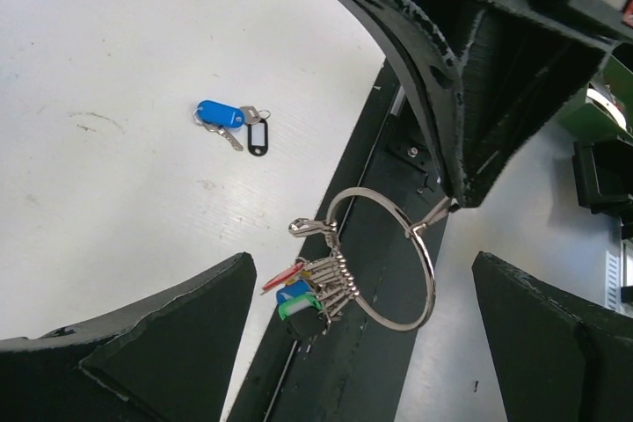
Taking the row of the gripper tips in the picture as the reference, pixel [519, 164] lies above it.
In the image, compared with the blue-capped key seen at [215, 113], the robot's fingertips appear lower.
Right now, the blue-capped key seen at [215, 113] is 32.3 cm from the gripper tips.
